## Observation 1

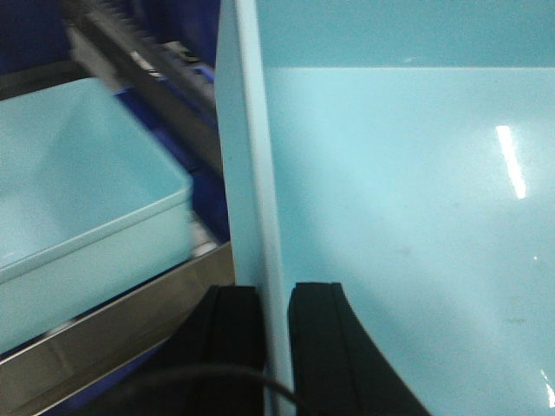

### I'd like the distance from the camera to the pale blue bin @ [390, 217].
It's about 20.5 centimetres away.

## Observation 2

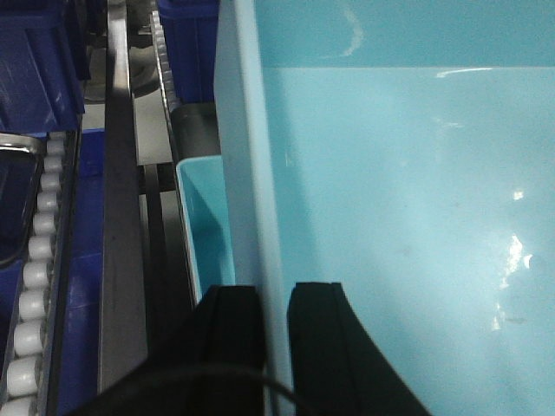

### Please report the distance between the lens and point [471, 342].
It's about 19.9 centimetres away.

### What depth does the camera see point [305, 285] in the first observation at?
The depth is 10.1 centimetres.

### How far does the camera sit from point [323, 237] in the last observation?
Its depth is about 20.6 centimetres.

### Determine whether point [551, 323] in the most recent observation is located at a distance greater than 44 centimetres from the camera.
no

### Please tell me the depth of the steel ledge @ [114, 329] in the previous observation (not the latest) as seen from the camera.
It's about 41.2 centimetres away.

